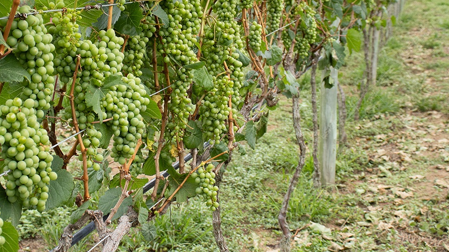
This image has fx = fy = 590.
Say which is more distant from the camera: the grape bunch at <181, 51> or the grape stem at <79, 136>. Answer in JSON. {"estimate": "grape bunch"}
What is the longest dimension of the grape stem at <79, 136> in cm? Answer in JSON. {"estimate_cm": 26.8}
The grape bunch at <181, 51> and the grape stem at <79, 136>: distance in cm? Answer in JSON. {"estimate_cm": 33.5}
